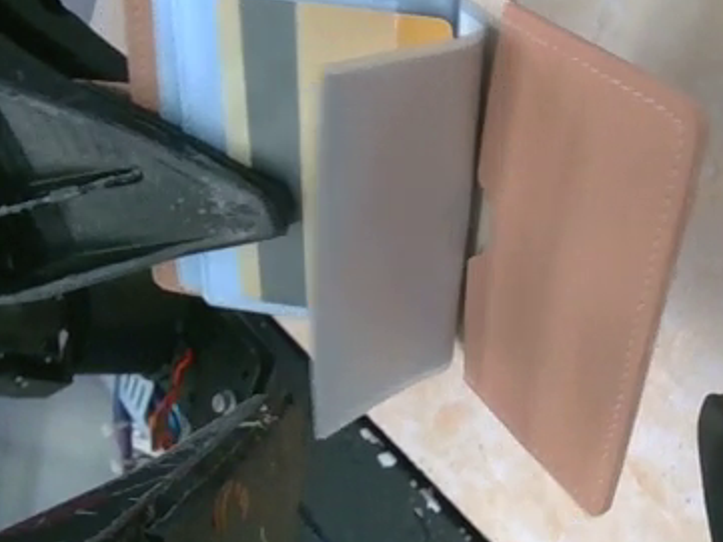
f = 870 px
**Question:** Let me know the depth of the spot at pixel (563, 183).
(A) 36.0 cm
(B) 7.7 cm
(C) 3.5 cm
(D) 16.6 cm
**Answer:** (D) 16.6 cm

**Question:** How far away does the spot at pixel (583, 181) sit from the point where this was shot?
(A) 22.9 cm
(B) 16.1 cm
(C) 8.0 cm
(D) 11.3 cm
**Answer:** (B) 16.1 cm

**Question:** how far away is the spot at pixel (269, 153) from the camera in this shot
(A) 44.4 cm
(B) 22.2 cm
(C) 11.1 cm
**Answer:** (B) 22.2 cm

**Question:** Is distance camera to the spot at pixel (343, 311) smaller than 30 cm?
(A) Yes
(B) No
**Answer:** (A) Yes

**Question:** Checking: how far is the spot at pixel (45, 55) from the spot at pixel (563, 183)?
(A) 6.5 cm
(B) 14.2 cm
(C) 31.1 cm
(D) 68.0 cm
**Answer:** (B) 14.2 cm

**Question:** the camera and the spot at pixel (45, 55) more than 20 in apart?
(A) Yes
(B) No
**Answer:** (B) No

